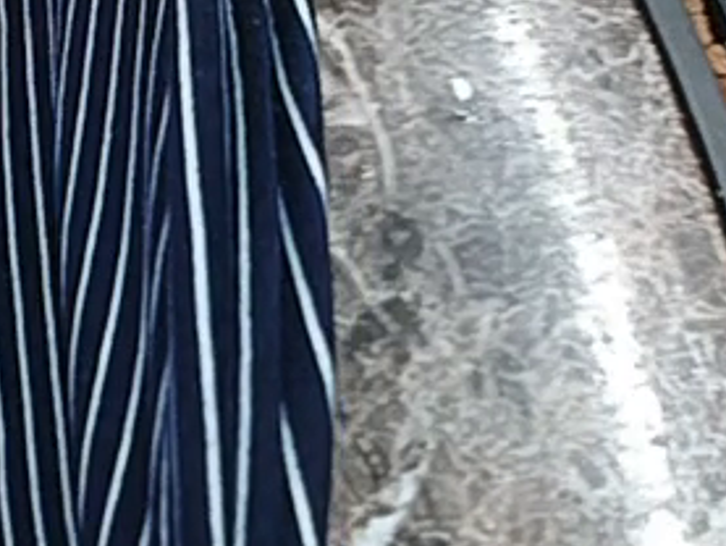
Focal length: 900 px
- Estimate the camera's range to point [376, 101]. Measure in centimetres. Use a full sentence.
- Along the camera's viewing axis, point [376, 101] is 17.3 cm out.
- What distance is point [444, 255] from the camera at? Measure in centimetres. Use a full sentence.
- Point [444, 255] is at a depth of 16.5 cm.
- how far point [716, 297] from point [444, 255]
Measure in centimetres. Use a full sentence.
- A straight line from point [716, 297] to point [444, 255] would be 5.2 cm long.
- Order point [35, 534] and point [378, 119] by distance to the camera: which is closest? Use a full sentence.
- Out of point [35, 534] and point [378, 119], closest to the camera is point [35, 534].
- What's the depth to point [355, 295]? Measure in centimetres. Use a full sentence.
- Point [355, 295] is at a depth of 16.3 cm.
